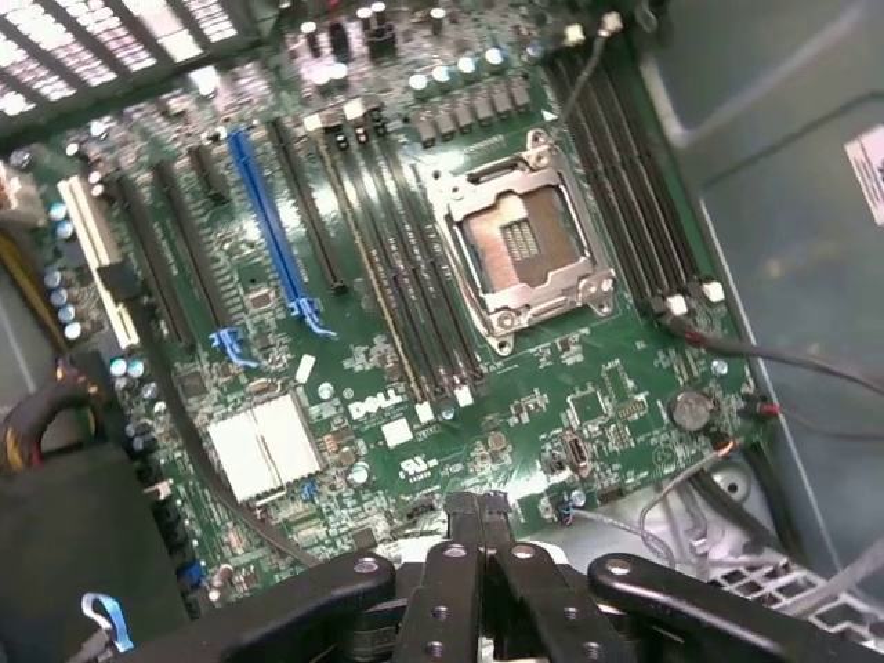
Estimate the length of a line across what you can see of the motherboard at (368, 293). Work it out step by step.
Real span ≈ 30.5 cm
Opposite edges: (115, 388), (678, 178)
Span in pixels = √((678 - 115)² + (388 - 178)²) = 601 px
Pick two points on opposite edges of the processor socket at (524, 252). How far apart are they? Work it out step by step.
Real span ≈ 8.4 cm
Opposite edges: (489, 163), (551, 317)
Span in pixels = √((551 - 489)² + (317 - 163)²) = 166 px
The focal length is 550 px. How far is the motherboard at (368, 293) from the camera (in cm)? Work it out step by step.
Distance from the camera = focal length · real span / span in pixels = 550 · 30.5 / 601 = 27.9 cm
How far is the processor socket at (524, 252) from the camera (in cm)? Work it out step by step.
Distance from the camera = focal length · real span / span in pixels = 550 · 8.4 / 166 = 27.8 cm
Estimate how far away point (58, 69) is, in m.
0.243
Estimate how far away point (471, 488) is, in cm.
28.1
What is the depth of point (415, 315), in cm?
27.6
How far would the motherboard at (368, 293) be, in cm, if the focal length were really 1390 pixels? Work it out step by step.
Distance from the camera = focal length · real span / span in pixels = 1390 · 30.5 / 601 = 70.5 cm
